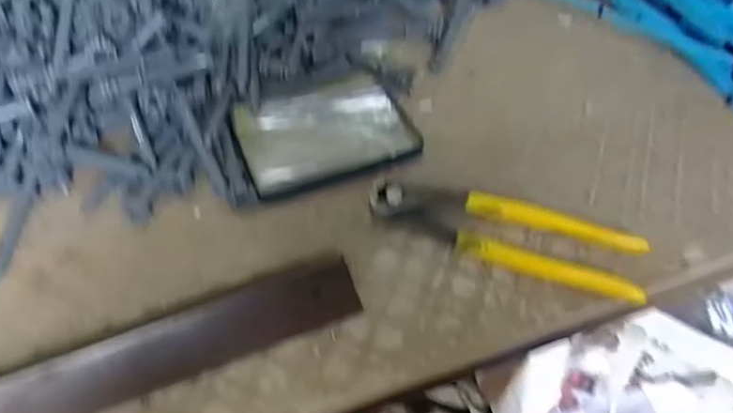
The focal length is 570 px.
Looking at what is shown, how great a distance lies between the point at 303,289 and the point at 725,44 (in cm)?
36.3

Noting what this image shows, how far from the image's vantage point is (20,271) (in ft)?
1.16

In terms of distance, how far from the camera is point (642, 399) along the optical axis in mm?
776

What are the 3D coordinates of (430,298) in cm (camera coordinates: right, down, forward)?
(3.7, 5.6, 36.0)

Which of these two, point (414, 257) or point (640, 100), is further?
point (640, 100)

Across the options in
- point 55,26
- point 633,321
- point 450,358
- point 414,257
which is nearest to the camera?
point 450,358

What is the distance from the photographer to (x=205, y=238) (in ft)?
1.25

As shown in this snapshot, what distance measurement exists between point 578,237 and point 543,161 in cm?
7.4

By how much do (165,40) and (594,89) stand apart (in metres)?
0.34

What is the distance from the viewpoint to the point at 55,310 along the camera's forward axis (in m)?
0.34

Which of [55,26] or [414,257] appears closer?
[414,257]

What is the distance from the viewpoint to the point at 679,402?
0.74 meters

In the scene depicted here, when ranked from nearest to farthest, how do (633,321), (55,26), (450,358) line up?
(450,358) → (55,26) → (633,321)

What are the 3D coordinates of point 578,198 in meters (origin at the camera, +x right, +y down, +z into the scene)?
(0.143, -0.006, 0.420)

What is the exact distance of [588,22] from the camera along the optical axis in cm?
49.7

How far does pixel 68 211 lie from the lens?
383mm

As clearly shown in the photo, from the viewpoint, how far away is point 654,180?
0.42 metres

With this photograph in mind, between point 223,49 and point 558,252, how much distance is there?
0.966ft

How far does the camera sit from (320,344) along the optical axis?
0.34 meters

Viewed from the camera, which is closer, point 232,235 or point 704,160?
point 232,235

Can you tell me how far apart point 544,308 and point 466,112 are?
0.17 metres

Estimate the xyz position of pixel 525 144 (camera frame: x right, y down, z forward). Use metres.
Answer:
(0.113, -0.046, 0.437)
